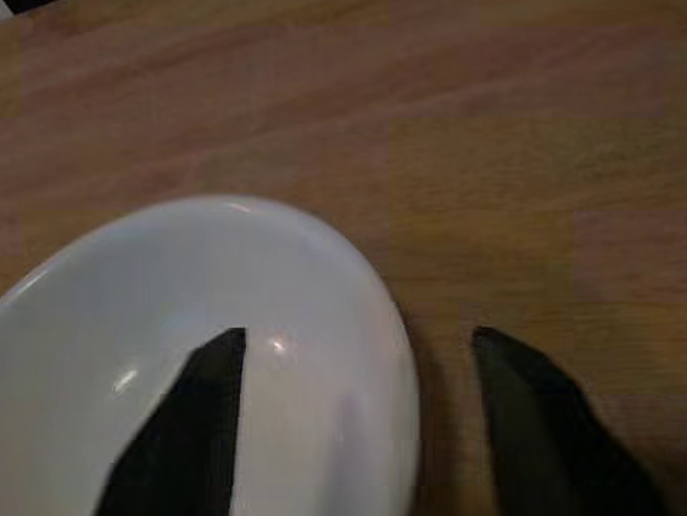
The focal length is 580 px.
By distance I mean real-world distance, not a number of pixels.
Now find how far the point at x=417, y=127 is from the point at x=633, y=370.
4.7 inches
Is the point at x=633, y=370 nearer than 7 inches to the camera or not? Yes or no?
yes
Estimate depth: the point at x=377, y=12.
11.2 inches
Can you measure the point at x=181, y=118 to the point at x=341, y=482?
8.3 inches
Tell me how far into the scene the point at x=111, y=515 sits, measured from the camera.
2.5 inches
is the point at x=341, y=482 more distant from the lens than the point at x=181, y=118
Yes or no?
no
